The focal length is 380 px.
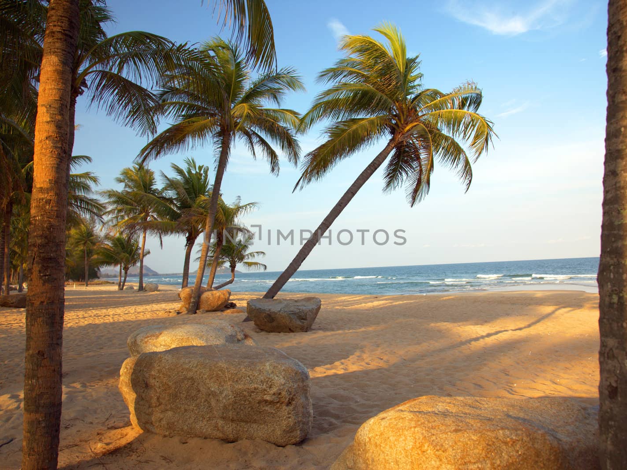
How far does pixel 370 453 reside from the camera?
6.88 feet

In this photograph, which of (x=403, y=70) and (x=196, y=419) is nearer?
(x=196, y=419)

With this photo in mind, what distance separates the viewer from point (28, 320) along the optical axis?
275cm

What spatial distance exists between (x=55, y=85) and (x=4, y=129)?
11.1 meters

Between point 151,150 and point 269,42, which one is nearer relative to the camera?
point 269,42

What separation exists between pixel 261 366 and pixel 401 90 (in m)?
9.19

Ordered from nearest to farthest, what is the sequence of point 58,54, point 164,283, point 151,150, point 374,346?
point 58,54 < point 374,346 < point 151,150 < point 164,283

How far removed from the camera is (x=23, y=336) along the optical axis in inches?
342

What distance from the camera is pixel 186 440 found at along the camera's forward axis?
3262 mm

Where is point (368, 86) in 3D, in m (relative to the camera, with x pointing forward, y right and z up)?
(10.13, 1.45, 3.95)

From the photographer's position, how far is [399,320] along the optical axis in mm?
10814

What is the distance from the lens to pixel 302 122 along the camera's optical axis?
35.7 ft

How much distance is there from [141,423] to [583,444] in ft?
11.1

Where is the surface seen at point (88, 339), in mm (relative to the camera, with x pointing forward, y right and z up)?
(8355, -5043, -2341)

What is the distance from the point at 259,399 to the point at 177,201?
60.6ft

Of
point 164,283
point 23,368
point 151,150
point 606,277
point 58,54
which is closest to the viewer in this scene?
point 606,277

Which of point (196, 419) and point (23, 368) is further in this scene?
point (23, 368)

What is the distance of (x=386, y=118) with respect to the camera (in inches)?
418

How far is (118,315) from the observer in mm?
12734

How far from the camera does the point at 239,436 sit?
3228 mm

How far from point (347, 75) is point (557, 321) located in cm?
907

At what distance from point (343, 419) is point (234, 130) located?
9.97 meters

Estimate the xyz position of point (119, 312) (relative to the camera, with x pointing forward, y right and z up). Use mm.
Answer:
(13968, -7244, -2885)
